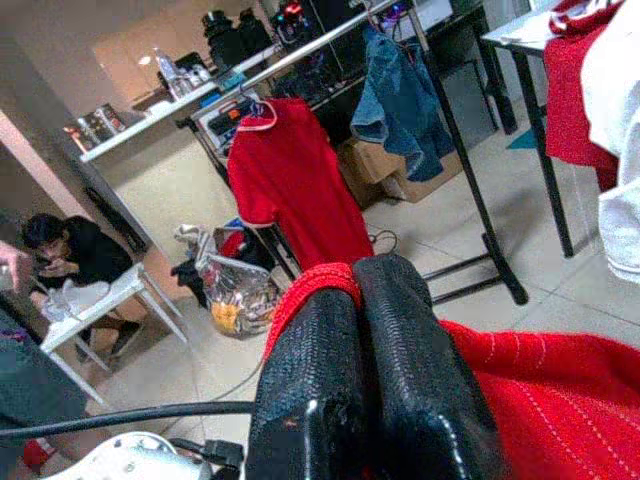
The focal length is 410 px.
- depth to point (585, 243): 114.2cm
- 3D distance between point (250, 214) and point (239, 153): 18.2cm
- point-to-point distance point (585, 243)–point (310, 273): 130.0cm
- depth of point (310, 273): 8.4cm
- depth of point (239, 153): 111.7cm
- Distance (point (141, 460), point (605, 380)): 22.5cm
